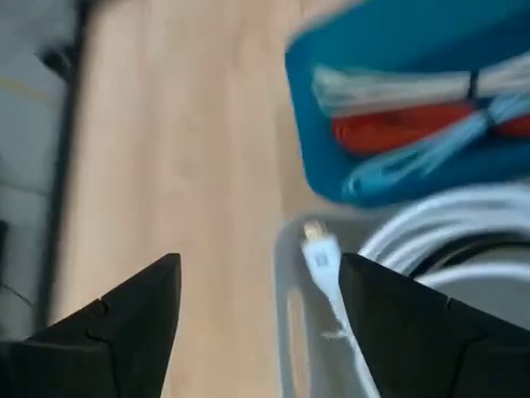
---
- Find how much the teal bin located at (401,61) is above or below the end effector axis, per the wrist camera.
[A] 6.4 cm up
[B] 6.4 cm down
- A
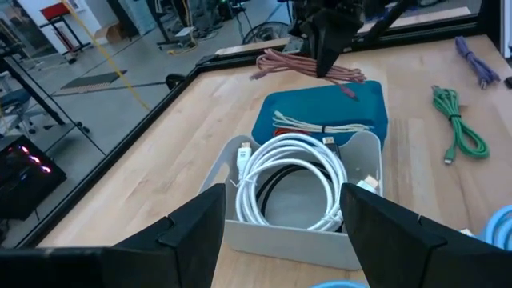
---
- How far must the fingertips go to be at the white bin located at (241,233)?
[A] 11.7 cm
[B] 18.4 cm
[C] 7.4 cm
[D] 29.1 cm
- B
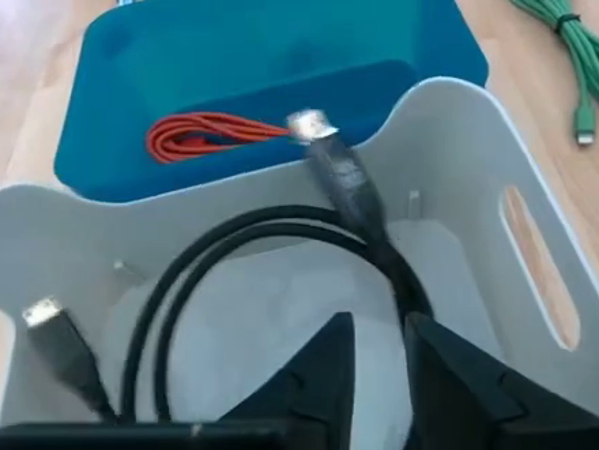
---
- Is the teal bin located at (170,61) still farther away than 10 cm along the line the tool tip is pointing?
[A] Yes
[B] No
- A
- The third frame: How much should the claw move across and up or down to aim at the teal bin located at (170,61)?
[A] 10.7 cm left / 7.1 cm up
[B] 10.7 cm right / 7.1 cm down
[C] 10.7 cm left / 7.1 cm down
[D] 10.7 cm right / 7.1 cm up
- A
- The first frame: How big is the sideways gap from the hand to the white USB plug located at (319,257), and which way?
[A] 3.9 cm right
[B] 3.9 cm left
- A
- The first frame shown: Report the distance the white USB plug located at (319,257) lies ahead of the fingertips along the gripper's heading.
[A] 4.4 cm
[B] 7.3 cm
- B
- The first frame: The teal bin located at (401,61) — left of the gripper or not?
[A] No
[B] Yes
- A
